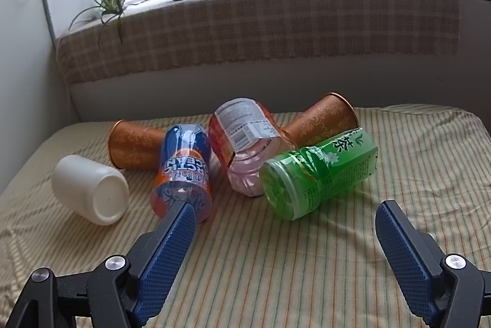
A card covers exactly one half of the image, right or left. Which half must it be if the white cup is hidden?
a: right
b: left
b
If the green bottle seen at (302,178)'s image x-coordinate (increasing rightward) were mistakenly reported using the white cup's, would the value be too large or too small?
a: too large
b: too small
b
